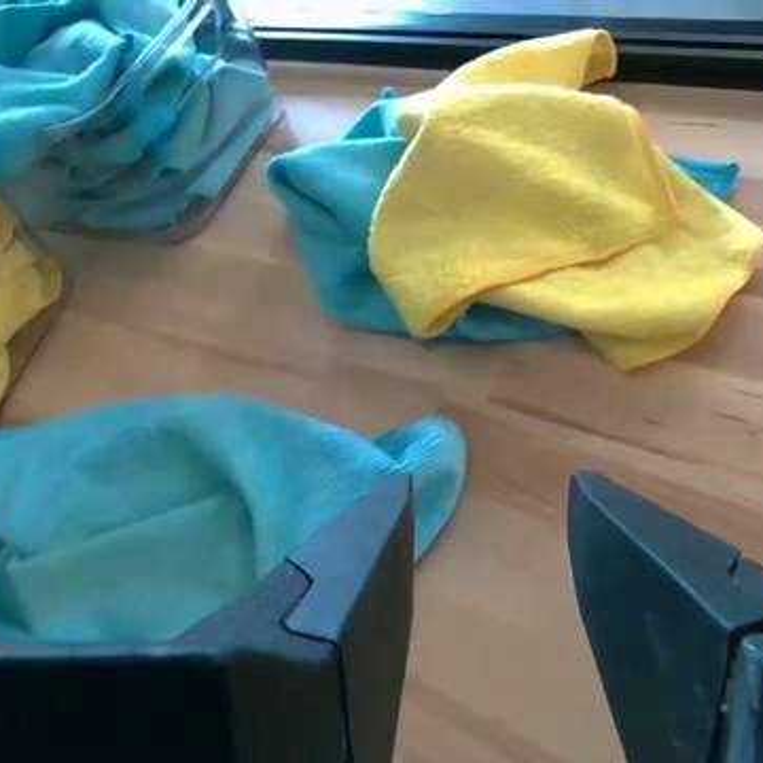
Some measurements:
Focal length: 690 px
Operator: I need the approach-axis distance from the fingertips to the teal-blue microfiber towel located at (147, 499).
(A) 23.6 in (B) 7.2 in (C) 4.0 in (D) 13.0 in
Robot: (B) 7.2 in
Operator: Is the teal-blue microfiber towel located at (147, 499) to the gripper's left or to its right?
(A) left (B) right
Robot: (A) left
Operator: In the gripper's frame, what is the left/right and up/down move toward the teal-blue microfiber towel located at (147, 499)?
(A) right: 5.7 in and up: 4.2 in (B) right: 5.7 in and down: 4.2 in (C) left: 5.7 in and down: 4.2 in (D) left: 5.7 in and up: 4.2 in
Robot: (C) left: 5.7 in and down: 4.2 in
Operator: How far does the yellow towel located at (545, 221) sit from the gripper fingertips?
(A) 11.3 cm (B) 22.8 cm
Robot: (B) 22.8 cm
